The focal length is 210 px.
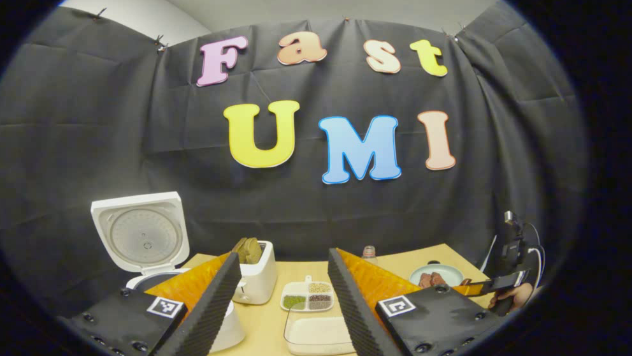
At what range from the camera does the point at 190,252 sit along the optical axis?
2.926ft

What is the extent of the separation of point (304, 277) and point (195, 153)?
827mm

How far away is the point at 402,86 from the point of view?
857 mm

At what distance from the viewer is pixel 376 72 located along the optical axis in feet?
2.796

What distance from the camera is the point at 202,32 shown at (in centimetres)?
160.7

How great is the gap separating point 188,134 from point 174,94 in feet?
1.003

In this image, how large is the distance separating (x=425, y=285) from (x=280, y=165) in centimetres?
83.1

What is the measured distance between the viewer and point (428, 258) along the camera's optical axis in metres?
0.772

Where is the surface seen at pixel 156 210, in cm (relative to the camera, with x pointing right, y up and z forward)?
(-40.1, -10.3, 39.6)

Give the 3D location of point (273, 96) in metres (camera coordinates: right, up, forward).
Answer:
(-0.189, 0.437, 0.867)

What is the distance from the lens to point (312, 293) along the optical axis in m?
0.613

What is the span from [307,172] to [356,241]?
17.36 inches

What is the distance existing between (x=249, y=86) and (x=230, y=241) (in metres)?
0.883

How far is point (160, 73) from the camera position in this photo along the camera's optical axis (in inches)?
31.69

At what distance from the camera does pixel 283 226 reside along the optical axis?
0.916 meters

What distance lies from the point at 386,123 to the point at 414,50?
580 millimetres

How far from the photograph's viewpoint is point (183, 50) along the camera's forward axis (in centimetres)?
80.4

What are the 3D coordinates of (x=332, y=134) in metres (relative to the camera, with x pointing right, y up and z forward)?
(0.075, 0.216, 0.875)
